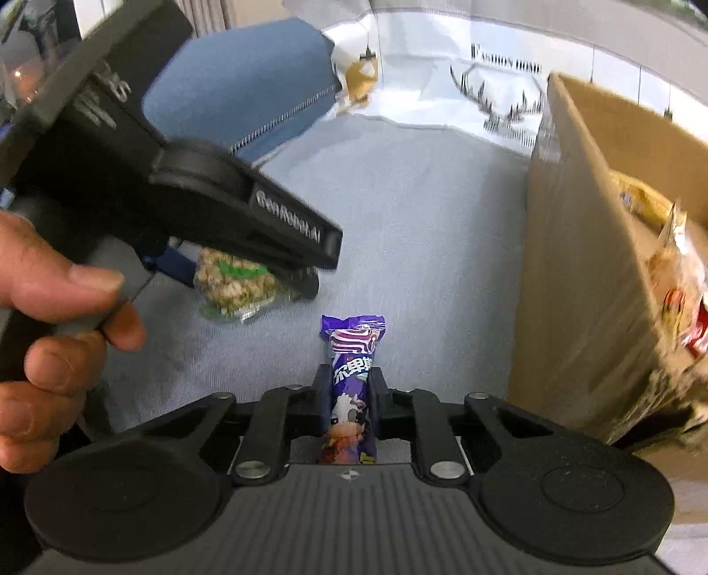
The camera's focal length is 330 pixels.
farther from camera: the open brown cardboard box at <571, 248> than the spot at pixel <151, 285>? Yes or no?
no

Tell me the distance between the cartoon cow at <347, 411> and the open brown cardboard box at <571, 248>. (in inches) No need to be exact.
Roughly 5 inches.

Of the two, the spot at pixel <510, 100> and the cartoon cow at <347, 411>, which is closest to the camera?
The cartoon cow at <347, 411> is closer.

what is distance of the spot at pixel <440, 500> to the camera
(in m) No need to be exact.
0.05 metres.

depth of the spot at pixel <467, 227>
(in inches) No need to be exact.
The spot at pixel <467, 227> sits about 11 inches away.

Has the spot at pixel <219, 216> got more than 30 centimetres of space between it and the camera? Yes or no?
no

